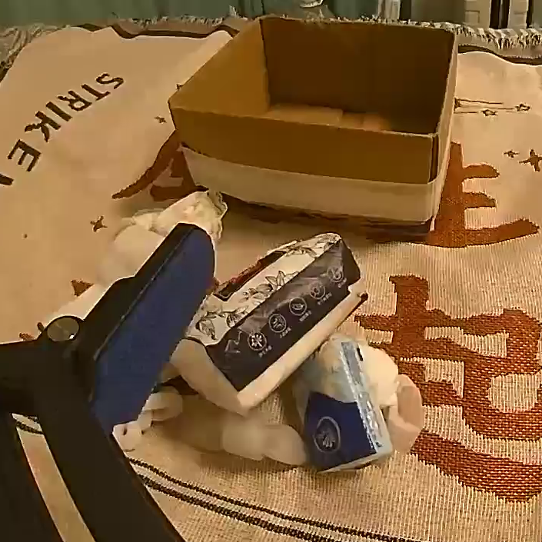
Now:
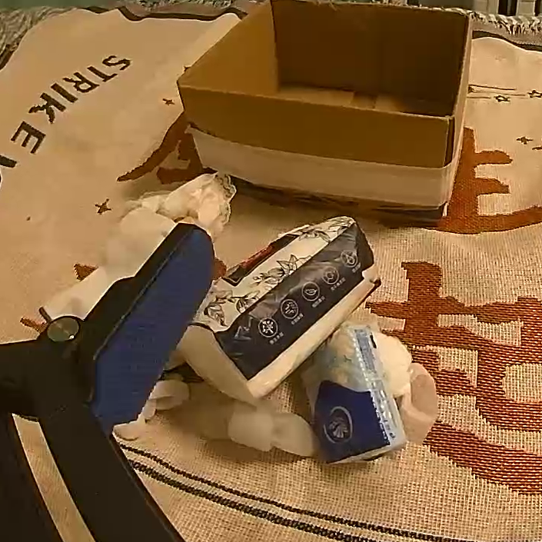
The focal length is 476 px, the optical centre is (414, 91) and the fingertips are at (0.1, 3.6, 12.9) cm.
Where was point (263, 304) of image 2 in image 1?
[251, 318]
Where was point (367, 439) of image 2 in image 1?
[354, 448]
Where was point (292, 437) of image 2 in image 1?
[283, 446]
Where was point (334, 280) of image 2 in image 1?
[320, 295]
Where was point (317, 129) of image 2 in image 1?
[306, 148]
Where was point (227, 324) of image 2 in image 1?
[217, 338]
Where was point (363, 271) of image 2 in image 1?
[349, 286]
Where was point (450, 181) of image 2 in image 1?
[436, 196]
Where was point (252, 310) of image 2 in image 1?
[241, 325]
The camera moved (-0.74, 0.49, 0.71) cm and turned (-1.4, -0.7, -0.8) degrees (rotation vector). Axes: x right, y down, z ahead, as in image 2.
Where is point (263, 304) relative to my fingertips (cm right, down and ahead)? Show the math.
Match in image 1: (251, 318)
Lens distortion: too large to triangulate
Depth ≈ 20.4 cm
Right of the camera ≈ -7.3 cm
Down from the camera ≈ 10.2 cm
Offset = (right, down, depth) - fingertips = (-7.3, 10.2, 20.4) - (0.1, 3.6, 12.9) = (-7.4, 6.6, 7.5) cm
Between the fingers? no
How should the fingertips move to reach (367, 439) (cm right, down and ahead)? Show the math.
Match in image 1: (354, 448)
Lens distortion: too large to triangulate
Depth ≈ 18.4 cm
Right of the camera ≈ -2.3 cm
Down from the camera ≈ 16.9 cm
Offset = (right, down, depth) - fingertips = (-2.3, 16.9, 18.4) - (0.1, 3.6, 12.9) = (-2.4, 13.3, 5.5) cm
Between the fingers? no
